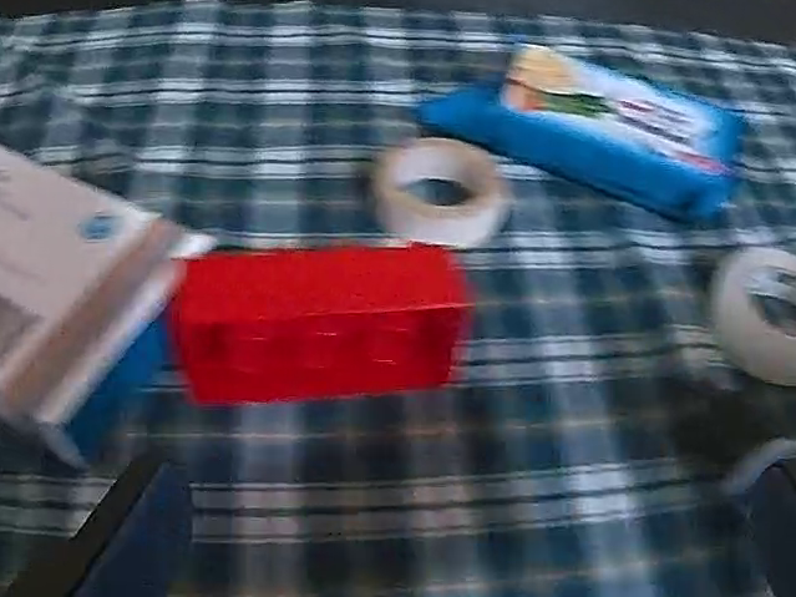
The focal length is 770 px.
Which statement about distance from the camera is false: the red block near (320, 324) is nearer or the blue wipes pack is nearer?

the blue wipes pack is nearer

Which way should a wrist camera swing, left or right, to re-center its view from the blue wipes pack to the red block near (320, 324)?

left

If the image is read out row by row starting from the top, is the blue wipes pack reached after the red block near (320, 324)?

no

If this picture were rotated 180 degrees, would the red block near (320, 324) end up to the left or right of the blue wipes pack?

right

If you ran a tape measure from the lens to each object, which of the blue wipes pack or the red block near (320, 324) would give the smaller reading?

the red block

